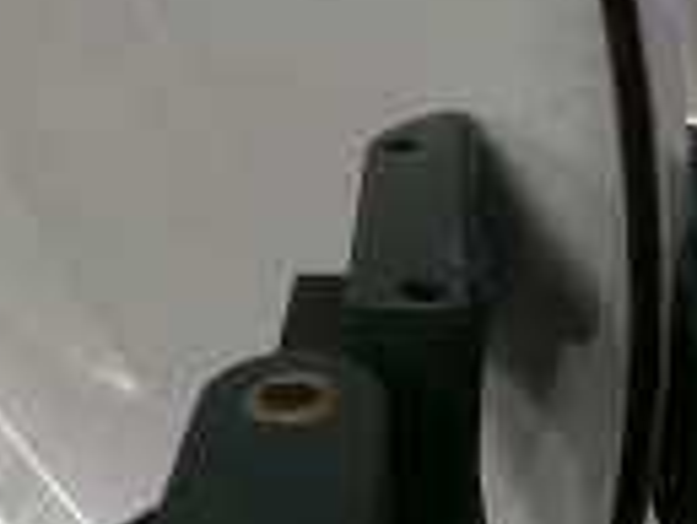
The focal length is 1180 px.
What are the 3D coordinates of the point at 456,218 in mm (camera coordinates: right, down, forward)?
(8, -3, 86)

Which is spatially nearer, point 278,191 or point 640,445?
point 640,445

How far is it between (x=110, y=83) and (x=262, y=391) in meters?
0.106

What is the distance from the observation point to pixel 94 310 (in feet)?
0.596

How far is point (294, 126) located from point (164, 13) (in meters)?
0.029

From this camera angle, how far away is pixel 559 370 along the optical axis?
0.098 metres

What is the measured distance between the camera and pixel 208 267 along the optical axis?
0.164 meters

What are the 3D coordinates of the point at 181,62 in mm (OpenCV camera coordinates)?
(-22, -27, 157)

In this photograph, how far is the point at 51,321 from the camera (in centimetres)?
18.7

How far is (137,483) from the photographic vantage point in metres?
0.179

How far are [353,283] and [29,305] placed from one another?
4.76 inches

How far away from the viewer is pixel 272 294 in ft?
0.508

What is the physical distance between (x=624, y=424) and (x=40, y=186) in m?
0.125

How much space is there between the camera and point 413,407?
0.077 metres

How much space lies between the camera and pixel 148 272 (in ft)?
0.566

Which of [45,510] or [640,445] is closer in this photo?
[640,445]

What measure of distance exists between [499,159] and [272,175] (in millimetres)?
48

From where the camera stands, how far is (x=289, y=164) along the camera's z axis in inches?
5.68

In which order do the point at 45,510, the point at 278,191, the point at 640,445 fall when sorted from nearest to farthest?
the point at 640,445
the point at 278,191
the point at 45,510

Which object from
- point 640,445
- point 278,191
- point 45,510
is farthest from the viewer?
point 45,510

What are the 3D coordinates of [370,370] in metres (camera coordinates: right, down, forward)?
(0.002, 0.007, 0.076)
